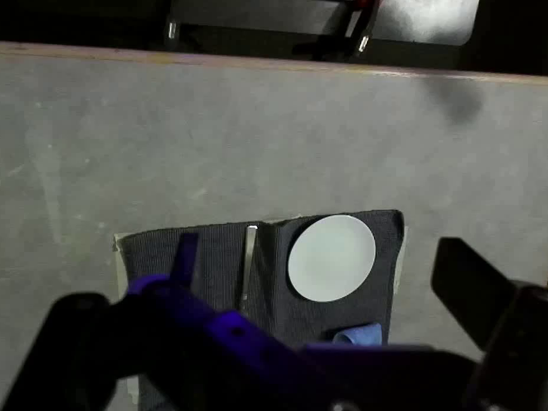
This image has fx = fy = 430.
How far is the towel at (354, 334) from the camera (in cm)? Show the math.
Actual span ~ 7.7 cm
Endpoints: (335, 334), (381, 334)
Span in the image = 381 - 335 = 46 px
Distance from the camera = focal length * actual span / span in the image = 430 * 7.7 / 46 = 72.0 cm
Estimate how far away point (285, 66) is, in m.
0.546
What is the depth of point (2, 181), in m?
0.499
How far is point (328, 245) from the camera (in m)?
0.637
